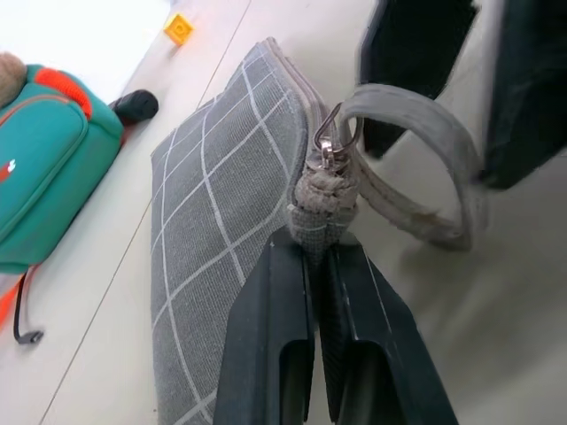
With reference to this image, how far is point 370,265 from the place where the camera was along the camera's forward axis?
0.07m

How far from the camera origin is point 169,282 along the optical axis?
144mm

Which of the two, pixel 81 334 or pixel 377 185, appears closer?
pixel 377 185

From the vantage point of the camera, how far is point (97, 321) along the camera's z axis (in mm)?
251

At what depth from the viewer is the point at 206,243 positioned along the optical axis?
0.440 feet

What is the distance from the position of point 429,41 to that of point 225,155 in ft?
0.30

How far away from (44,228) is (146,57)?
39.8cm

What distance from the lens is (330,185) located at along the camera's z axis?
71 millimetres

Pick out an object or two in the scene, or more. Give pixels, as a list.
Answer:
- grey loop strap (424, 177)

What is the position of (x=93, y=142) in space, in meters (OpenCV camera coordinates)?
(-0.209, -0.081, 0.391)

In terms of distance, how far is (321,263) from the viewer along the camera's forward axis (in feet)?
0.25

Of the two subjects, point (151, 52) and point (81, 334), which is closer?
point (81, 334)

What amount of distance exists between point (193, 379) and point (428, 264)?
0.08 meters

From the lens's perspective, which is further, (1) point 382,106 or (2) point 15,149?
(2) point 15,149

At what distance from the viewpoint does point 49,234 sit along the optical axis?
1.288 feet

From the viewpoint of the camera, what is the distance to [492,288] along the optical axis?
0.09 meters

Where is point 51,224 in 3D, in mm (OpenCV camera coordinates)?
(-257, 12, 391)

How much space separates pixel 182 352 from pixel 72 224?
1.198 ft
